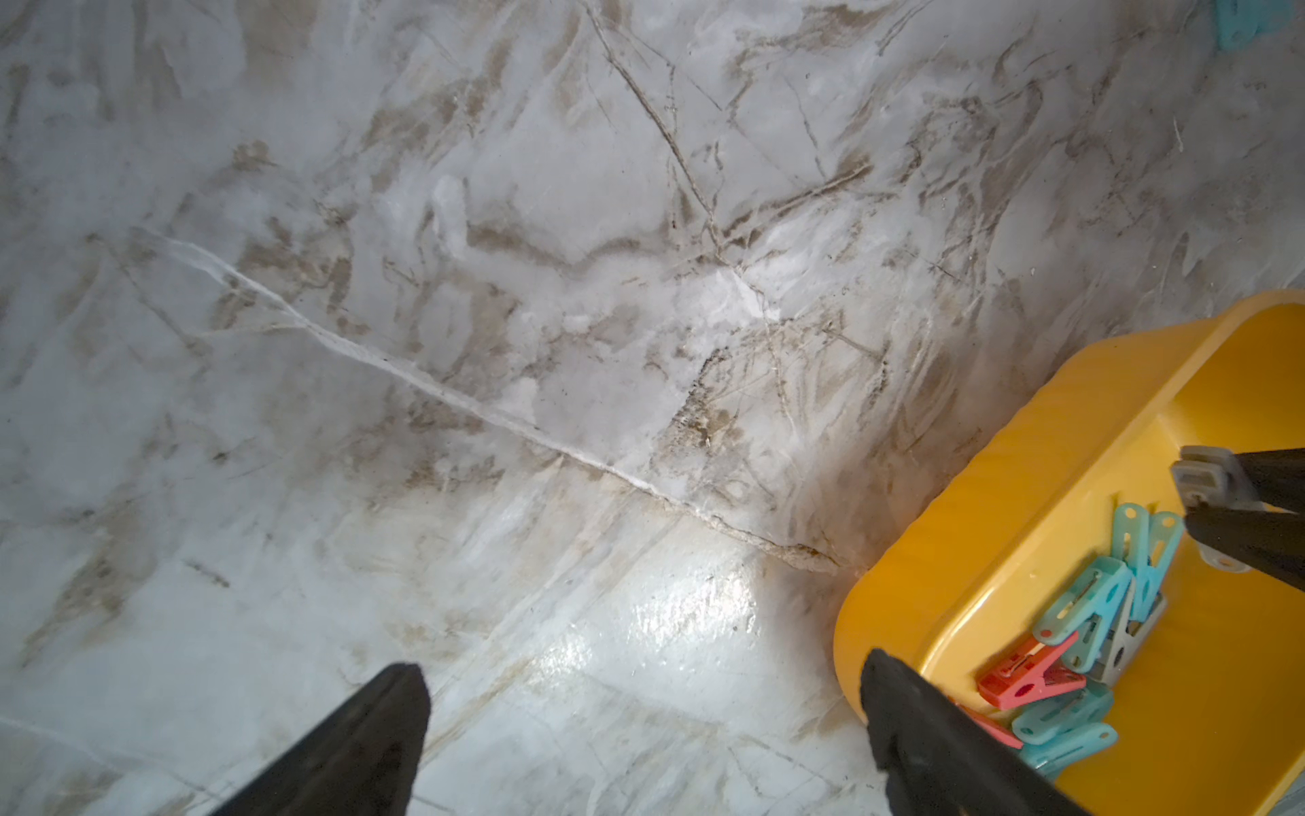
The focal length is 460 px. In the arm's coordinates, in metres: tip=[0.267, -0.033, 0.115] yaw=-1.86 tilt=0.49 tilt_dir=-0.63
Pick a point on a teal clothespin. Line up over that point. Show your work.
Teal clothespin: pixel (1057, 715)
Spot straight below the gripper: (605, 543)
Error right in the image ≈ 0.225 m
Error up in the image ≈ -0.092 m
Image right, in the arm's axes = (cos(yaw), sin(yaw)) = (cos(-1.86), sin(-1.86)) = (-0.285, -0.958)
Image up, in the arm's axes = (-sin(yaw), cos(yaw)) = (0.958, -0.285)
Move = error right × image right + error up × image up = 0.225 × (-0.285, -0.958) + (-0.092) × (0.958, -0.285) = (-0.152, -0.189) m
Goal = tip + move = (0.267, -0.033) + (-0.152, -0.189) = (0.115, -0.222) m
Distance to move = √((-0.152)² + (-0.189)²) = 0.243 m
Already lined up (within 0.02 m)? 0.243 ≥ 0.02, so no
